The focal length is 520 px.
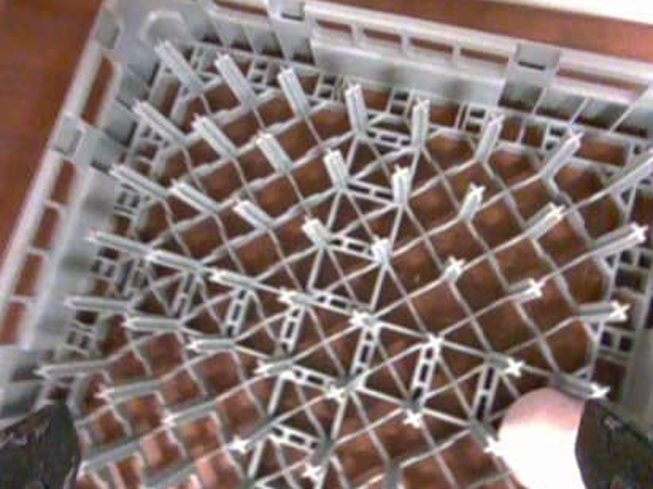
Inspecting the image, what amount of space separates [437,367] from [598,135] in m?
0.231

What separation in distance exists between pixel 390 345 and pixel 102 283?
270 mm

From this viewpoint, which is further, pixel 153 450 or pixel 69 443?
pixel 153 450

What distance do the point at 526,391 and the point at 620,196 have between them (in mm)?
173

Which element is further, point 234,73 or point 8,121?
point 8,121

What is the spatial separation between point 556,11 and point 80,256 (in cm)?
48.0

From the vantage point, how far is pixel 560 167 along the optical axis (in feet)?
1.291

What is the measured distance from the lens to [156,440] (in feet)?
1.458

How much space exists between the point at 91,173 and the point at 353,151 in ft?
0.749

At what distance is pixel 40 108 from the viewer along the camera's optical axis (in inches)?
20.89

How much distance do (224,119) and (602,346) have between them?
14.68 inches

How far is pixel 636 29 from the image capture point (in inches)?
17.57

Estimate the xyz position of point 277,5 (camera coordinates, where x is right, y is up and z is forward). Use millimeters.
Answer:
(-39, 190, 410)

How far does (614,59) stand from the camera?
1.132 ft

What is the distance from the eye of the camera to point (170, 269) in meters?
0.467

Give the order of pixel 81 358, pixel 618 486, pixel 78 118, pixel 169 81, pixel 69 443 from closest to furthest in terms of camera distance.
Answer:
1. pixel 618 486
2. pixel 69 443
3. pixel 78 118
4. pixel 81 358
5. pixel 169 81

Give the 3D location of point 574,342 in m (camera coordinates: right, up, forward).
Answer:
(0.196, -0.077, 0.404)

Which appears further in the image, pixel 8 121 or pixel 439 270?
pixel 8 121

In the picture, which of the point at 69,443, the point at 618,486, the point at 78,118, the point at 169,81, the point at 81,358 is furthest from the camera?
the point at 169,81

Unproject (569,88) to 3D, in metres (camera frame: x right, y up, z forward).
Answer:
(0.182, 0.117, 0.383)

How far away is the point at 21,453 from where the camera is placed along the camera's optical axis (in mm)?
82

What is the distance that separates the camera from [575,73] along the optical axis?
1.258 feet

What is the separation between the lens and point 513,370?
39.9 centimetres
